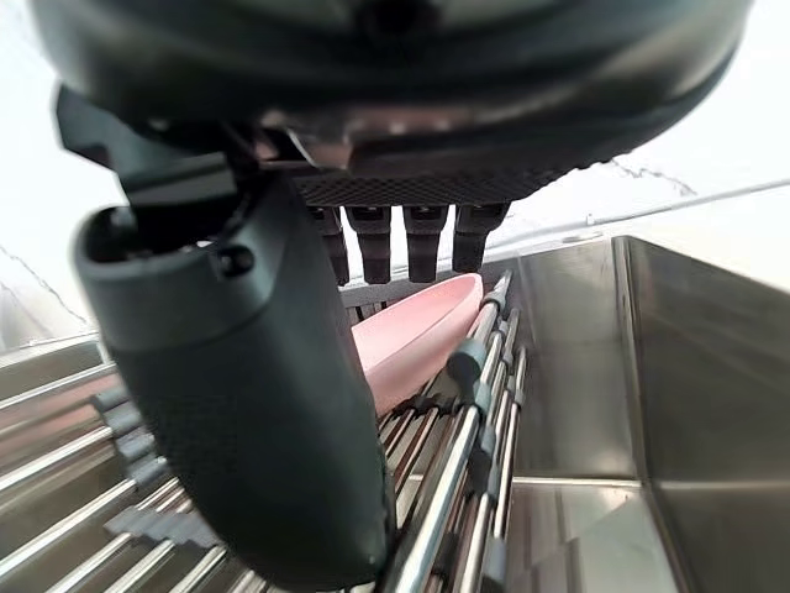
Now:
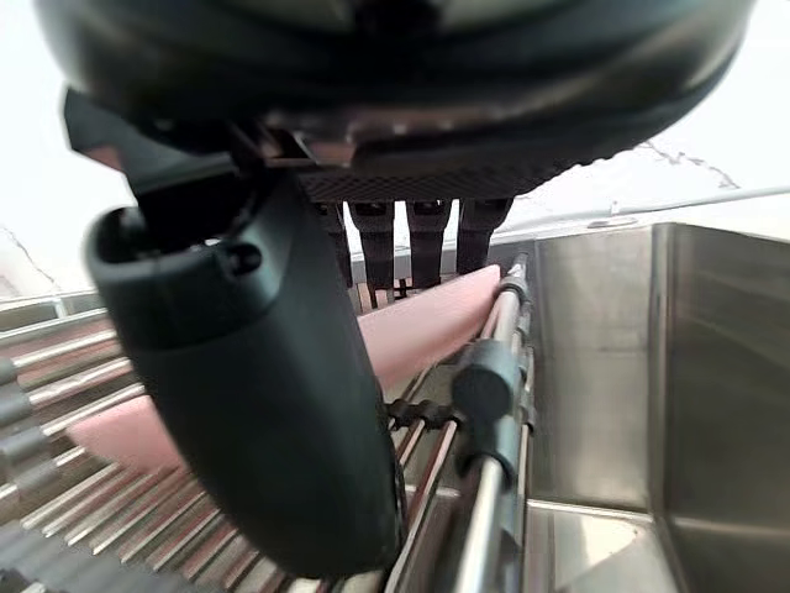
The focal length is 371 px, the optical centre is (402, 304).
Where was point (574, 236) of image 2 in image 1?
[550, 251]
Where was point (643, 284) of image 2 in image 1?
[611, 288]
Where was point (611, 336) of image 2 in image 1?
[589, 332]
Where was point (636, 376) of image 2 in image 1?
[613, 363]
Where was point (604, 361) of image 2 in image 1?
[586, 353]
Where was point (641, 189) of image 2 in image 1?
[613, 203]
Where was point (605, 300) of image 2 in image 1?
[581, 303]
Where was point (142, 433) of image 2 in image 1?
hidden
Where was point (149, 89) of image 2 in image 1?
on the gripper
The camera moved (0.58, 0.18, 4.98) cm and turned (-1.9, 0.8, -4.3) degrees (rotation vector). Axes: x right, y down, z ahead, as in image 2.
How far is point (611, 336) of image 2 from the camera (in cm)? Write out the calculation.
In image 1: (589, 332)
Lens distortion: small
With the camera's turn undone = (589, 332) rotated by (1.9, -0.8, 4.3) degrees = (580, 333)
Shift in x = 580 - 611 = -31 px
Pixels from centre = 580 - 402 = 178 px
Depth = (focal length · move right - pixels from centre · move ahead) / shift = (371 · 0.58 - 178 · 4.98) / (-31) = (215.18 - 886.44) / (-31) = -671.26 / (-31) = 21.7 cm
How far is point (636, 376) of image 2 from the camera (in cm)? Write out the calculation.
In image 1: (613, 363)
Lens distortion: small
With the camera's turn undone = (613, 363) rotated by (1.9, -0.8, 4.3) degrees = (601, 365)
Shift in x = 601 - 636 = -35 px
Pixels from centre = 601 - 402 = 199 px
Depth = (focal length · move right - pixels from centre · move ahead) / shift = (371 · 0.58 - 199 · 4.98) / (-35) = (215.18 - 991.02) / (-35) = -775.84 / (-35) = 22.2 cm
